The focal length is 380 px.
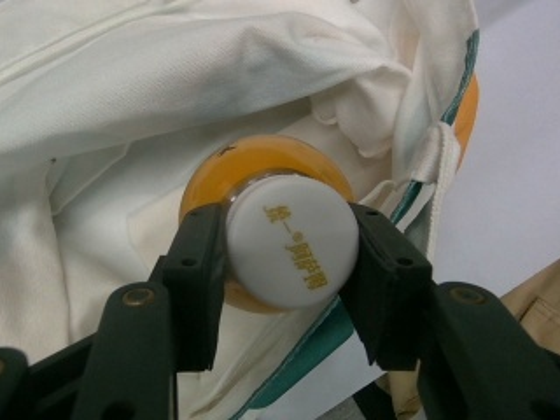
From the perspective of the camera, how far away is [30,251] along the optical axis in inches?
7.32

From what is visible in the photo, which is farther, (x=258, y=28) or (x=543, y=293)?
(x=543, y=293)

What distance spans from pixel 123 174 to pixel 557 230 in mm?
300

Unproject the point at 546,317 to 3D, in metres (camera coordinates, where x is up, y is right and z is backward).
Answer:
(-0.092, 0.227, -0.346)

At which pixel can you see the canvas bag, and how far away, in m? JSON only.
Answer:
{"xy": [32, 175], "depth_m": 0.189}

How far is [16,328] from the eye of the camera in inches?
6.81

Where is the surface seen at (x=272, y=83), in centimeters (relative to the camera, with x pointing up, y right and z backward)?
(5.7, -0.4, -17.0)

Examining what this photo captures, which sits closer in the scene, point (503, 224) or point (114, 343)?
point (114, 343)

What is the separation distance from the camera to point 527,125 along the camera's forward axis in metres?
0.275

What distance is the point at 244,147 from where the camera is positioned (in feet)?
0.416

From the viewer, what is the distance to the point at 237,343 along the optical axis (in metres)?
0.234

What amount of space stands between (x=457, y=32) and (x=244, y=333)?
19.0 cm

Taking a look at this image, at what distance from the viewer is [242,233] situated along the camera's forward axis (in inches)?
3.48

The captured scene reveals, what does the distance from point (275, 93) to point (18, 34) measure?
13.9 cm

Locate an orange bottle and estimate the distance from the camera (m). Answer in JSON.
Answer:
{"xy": [259, 158], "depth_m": 0.124}

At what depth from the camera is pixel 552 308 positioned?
347 mm

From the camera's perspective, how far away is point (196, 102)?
0.524 ft

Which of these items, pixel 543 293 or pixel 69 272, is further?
pixel 543 293

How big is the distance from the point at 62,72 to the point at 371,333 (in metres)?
0.152
